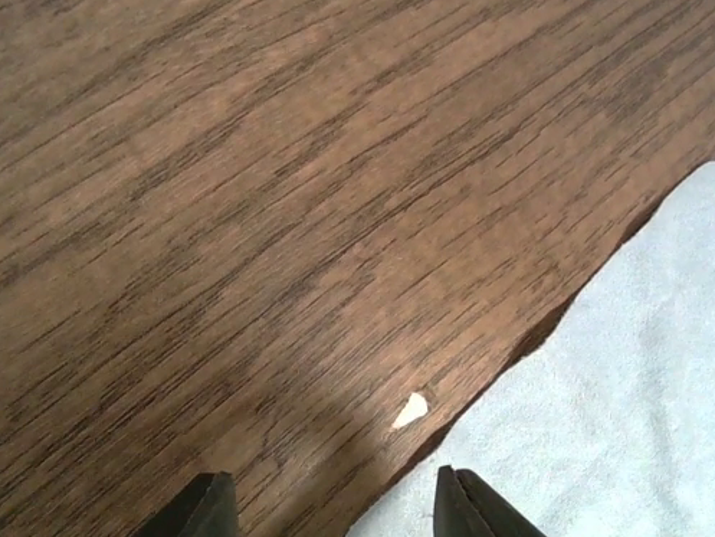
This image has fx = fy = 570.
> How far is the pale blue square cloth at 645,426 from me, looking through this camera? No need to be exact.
The camera is 5 inches from the pale blue square cloth at 645,426.
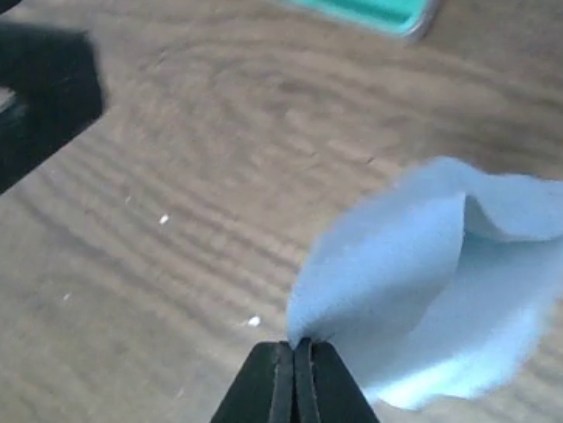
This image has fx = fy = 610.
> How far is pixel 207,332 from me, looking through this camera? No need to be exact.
The camera is 11 inches from pixel 207,332.
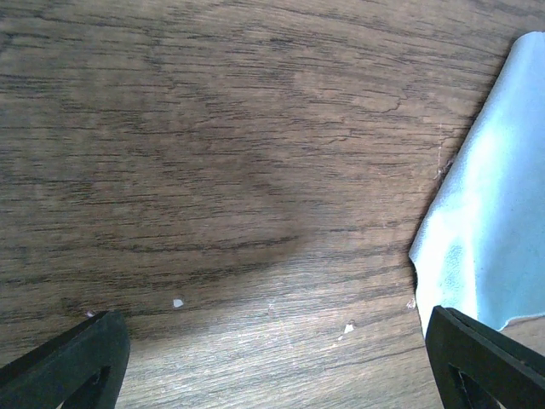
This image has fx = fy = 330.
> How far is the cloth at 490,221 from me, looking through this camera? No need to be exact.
The camera is 6 inches from the cloth at 490,221.
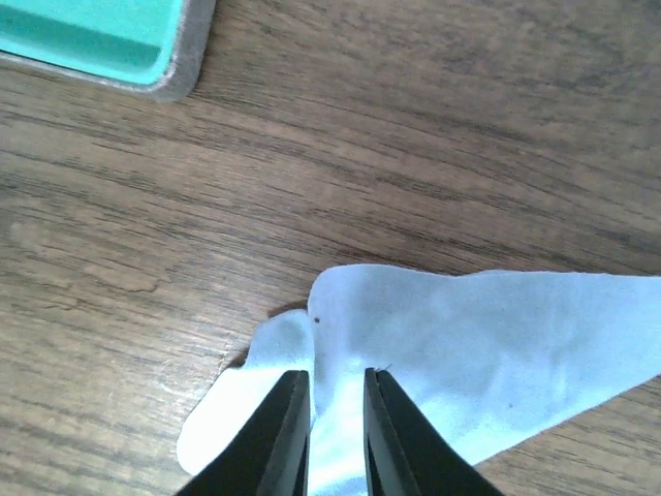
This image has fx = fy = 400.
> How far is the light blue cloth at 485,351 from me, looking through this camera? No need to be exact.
The camera is 4 inches from the light blue cloth at 485,351.
